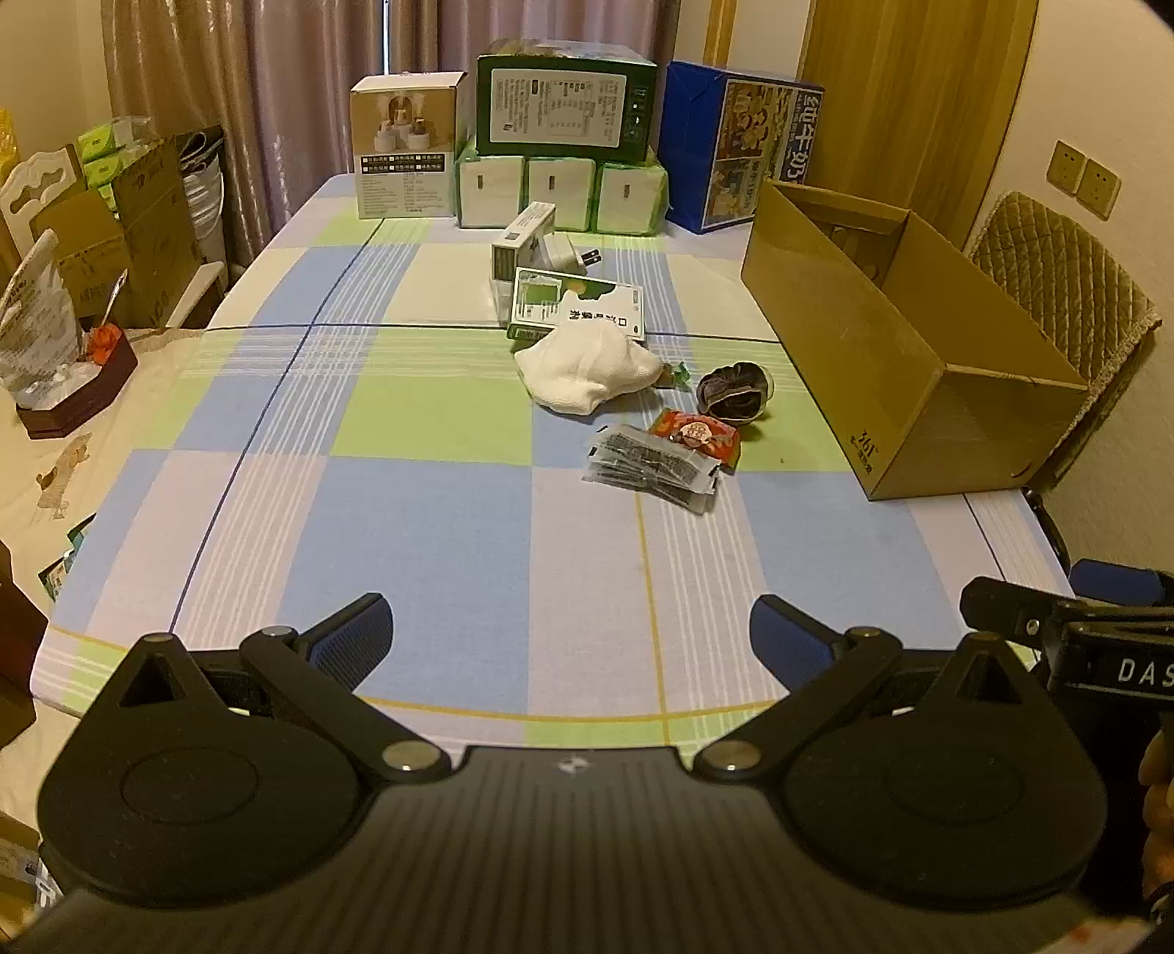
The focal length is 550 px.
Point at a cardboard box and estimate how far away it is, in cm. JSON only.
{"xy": [935, 382], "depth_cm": 29.4}
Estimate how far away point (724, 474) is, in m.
0.388
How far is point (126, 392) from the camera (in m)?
0.781
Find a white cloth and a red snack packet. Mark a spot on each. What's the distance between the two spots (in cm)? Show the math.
White cloth: at (585, 362), depth: about 40.4 cm
Red snack packet: at (698, 432), depth: about 39.2 cm
Offset across the image: about 9.8 cm
Depth offset = 40.4 - 39.2 = 1.2 cm
Distance = sqrt(offset across the image^2 + depth offset^2) = sqrt(9.8^2 + 1.2^2) = 9.9 cm
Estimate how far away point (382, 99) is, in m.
0.518
